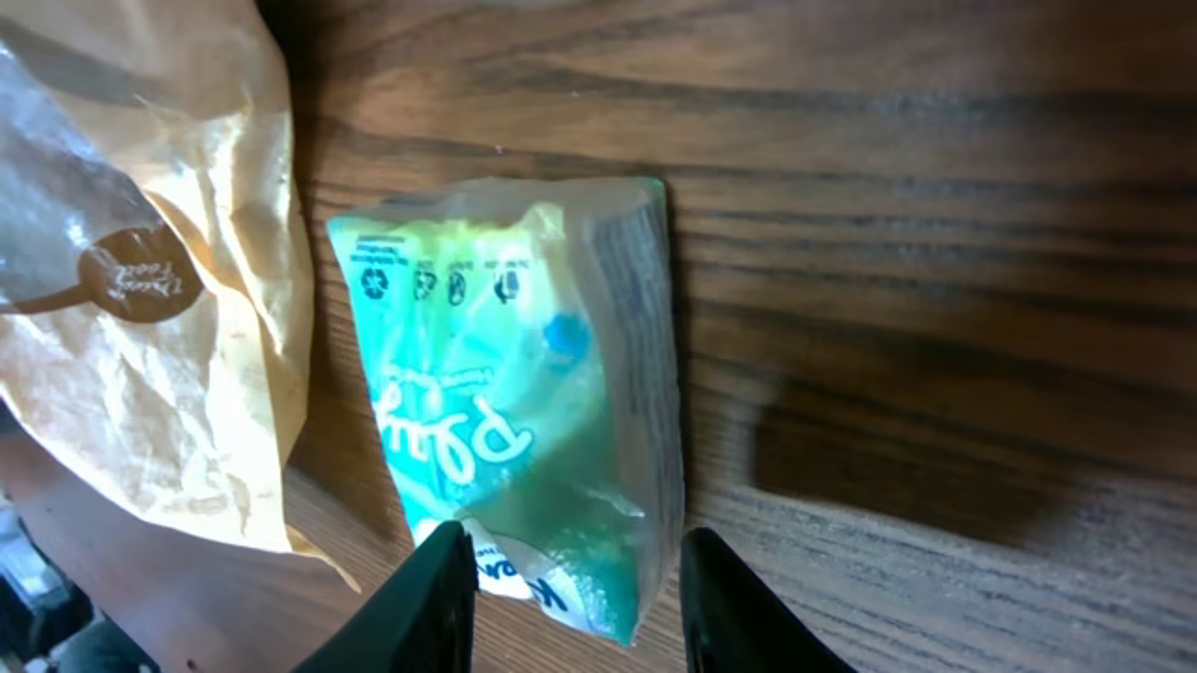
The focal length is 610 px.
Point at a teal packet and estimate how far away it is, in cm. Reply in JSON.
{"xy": [505, 272], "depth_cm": 8.0}
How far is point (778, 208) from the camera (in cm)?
8.6
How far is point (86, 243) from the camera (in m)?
0.13
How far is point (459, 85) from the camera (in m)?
0.11
